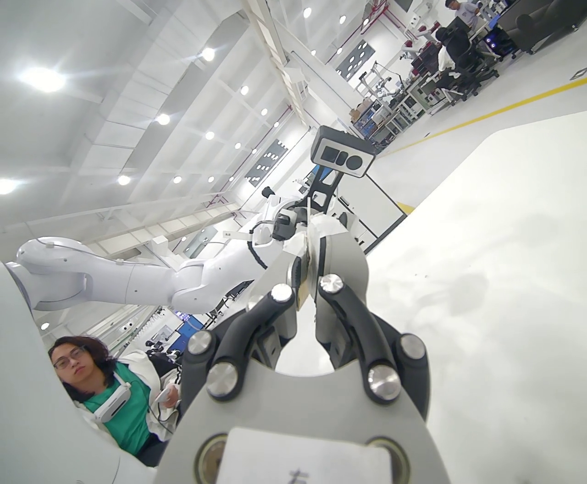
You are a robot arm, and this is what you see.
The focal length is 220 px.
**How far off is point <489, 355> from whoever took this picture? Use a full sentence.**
In camera coordinates, point <489, 355> has a depth of 191mm.

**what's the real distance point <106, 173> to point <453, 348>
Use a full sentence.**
Between point <106, 173> and point <453, 348>, the distance is 4379mm.

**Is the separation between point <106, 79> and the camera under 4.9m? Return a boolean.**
True

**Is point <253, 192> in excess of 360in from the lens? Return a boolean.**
False

